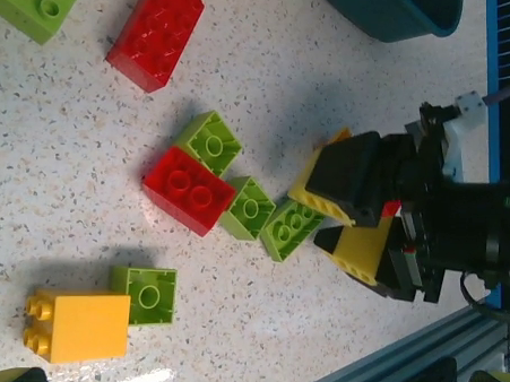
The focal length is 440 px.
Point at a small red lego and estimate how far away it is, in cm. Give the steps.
Position in the image: (152, 42)
Endpoints: (131, 16), (185, 45)
Size in the image = √((185 - 131)² + (45 - 16)²) = 61 px
Real size ≈ 3.3 cm
Depth = focal length · real size / size in the image = 440 · 3.3 / 61 = 23.8 cm
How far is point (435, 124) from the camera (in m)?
0.31
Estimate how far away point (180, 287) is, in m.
0.29
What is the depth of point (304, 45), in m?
0.36
